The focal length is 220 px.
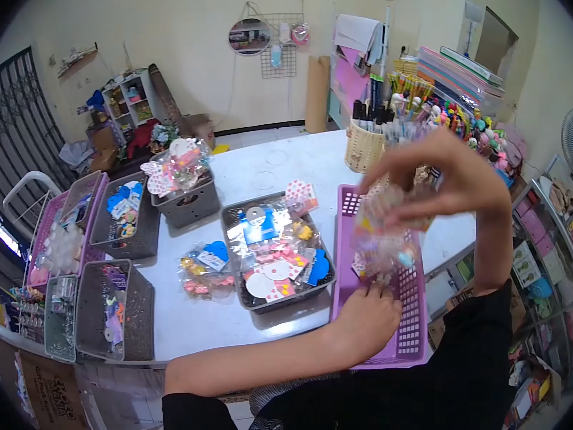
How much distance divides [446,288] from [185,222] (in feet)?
5.527

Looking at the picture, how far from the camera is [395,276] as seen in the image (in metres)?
0.294

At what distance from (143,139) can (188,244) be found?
1945 mm

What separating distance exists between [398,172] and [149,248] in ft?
1.135

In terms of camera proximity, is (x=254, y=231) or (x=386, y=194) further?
(x=254, y=231)

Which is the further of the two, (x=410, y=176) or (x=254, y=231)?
(x=254, y=231)

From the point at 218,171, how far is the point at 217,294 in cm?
25.7

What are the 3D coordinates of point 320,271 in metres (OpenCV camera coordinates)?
(0.038, 0.063, 0.238)

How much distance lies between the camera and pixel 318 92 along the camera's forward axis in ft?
6.664

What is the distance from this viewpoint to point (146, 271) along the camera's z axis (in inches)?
11.96

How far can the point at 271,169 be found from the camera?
17.32 inches

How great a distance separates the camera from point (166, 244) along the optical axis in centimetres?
33.4

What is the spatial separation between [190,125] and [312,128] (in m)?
1.310

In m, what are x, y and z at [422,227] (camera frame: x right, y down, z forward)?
(0.122, 0.011, 0.171)

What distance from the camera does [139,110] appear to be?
166.0 cm

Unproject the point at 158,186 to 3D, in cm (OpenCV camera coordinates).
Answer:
(-20.0, -4.4, 29.9)

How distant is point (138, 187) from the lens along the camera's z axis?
0.315 metres

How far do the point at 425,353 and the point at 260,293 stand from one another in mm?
204

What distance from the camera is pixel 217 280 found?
0.280 m

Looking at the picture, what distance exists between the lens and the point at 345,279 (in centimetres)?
30.7
